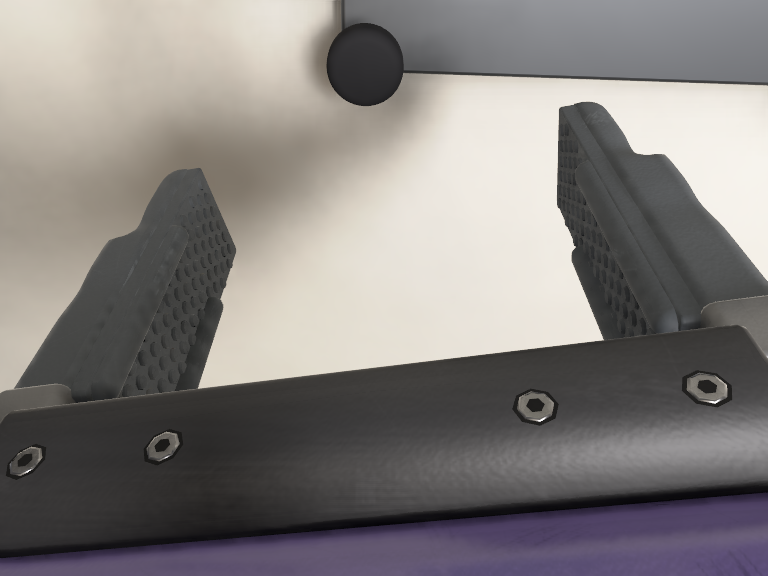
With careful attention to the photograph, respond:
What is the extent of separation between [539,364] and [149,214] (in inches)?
4.01

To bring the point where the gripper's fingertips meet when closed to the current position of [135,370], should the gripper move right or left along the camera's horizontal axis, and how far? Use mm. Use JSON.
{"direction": "left", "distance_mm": 46}

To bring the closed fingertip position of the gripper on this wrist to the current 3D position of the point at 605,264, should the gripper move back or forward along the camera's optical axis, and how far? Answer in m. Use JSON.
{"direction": "back", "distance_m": 0.038}

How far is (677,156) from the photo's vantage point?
0.267m

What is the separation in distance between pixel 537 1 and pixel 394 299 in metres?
0.171

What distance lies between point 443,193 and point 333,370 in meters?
0.148

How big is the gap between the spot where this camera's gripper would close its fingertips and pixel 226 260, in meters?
0.048

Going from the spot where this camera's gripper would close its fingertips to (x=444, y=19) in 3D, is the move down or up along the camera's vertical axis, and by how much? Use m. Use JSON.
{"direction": "up", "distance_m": 0.074}

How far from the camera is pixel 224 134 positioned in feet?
0.852

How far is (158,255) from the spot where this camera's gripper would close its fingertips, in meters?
0.061

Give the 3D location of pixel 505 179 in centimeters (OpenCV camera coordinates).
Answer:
(5.9, -5.3, 27.5)

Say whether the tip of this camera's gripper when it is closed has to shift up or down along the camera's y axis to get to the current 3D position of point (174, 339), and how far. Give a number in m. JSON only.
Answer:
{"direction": "down", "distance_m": 0.039}

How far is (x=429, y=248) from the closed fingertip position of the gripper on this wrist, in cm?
15.4

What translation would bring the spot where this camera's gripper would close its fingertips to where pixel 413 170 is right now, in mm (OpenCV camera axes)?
(15, -29, 121)

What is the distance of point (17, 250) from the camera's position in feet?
0.997

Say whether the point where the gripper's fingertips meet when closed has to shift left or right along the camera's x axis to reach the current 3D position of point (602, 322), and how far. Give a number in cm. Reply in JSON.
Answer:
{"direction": "right", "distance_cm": 4.4}

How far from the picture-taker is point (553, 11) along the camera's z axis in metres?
0.212

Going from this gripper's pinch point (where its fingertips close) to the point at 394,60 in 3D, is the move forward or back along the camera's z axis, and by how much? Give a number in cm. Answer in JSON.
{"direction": "forward", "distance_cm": 4.8}

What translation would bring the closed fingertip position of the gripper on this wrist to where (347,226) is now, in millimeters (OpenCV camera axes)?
(-19, -4, 142)

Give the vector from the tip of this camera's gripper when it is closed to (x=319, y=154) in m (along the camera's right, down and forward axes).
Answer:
(-0.030, -0.035, 0.115)
